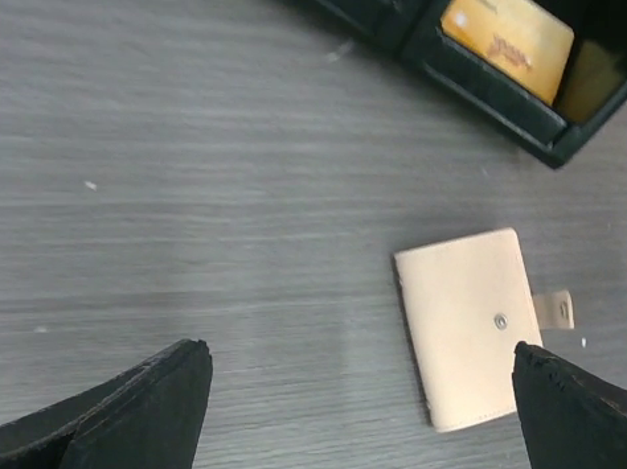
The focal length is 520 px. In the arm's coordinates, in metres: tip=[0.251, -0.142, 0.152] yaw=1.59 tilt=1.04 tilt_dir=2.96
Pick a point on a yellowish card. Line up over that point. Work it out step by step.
Yellowish card: pixel (491, 16)
Where the gripper would land: (280, 360)
Offset right in the picture ~ 0.122 m
Offset up in the picture ~ 0.215 m
Picture right, in the arm's axes = (cos(yaw), sin(yaw)) = (cos(1.59), sin(1.59)) = (-0.019, 1.000)
Picture up, in the arm's axes = (-sin(yaw), cos(yaw)) = (-1.000, -0.019)
Move = offset right * picture right + offset up * picture up = 0.122 * (-0.019, 1.000) + 0.215 * (-1.000, -0.019) = (-0.217, 0.118) m
Target = tip + move = (0.251, -0.142) + (-0.217, 0.118) = (0.034, -0.024) m
Length of the move = sqrt((-0.217)**2 + 0.118**2) = 0.247 m
Lined up before the move (within 0.02 m)? 0.247 >= 0.02, so no
